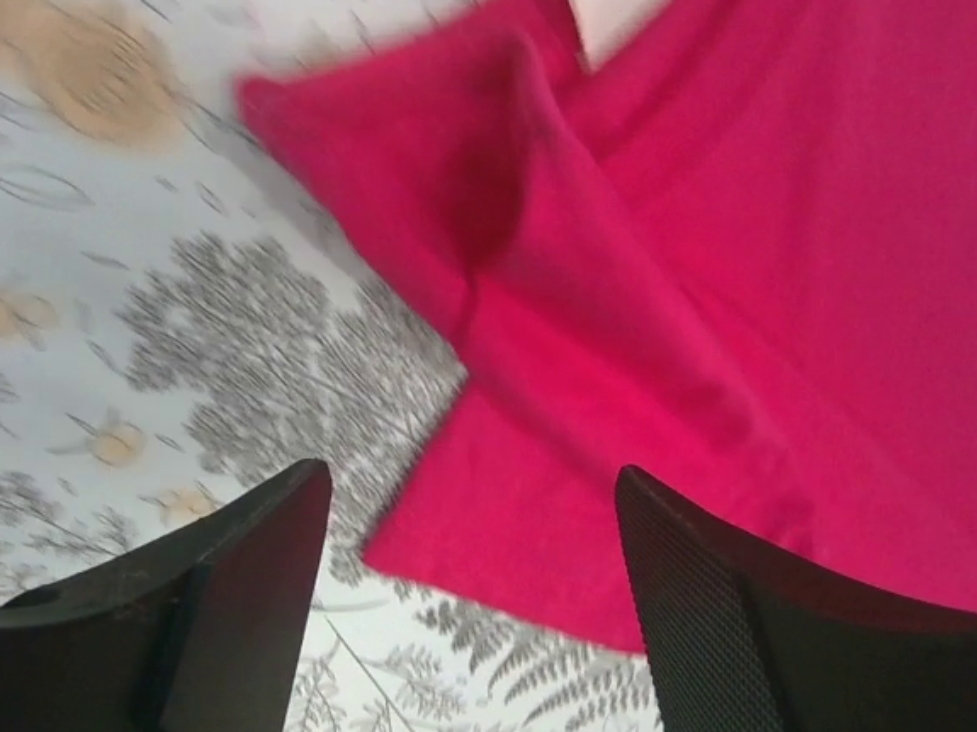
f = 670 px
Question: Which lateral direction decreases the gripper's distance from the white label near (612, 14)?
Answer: right

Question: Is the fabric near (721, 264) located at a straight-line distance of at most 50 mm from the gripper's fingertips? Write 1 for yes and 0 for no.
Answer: 0

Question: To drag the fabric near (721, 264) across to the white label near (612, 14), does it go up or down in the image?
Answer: up

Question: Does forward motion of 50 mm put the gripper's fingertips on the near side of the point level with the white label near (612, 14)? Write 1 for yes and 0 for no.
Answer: 1

